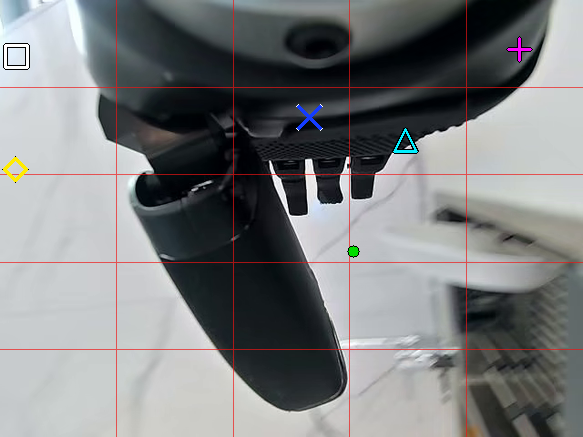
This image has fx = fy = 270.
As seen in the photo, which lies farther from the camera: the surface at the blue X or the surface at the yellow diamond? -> It's the surface at the yellow diamond.
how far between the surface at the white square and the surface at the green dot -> Somewhere around 112.1 centimeters.
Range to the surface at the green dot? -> 67.3 centimeters from the camera.
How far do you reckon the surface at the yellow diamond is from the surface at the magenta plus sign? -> Just about 123.2 centimeters.
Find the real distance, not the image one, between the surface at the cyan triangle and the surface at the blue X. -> approx 2.7 centimeters
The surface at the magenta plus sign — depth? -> Looks like 4.1 centimeters.
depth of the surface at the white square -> I'd estimate 78.7 centimeters.
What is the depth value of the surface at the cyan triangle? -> Its depth is about 6.7 centimeters.
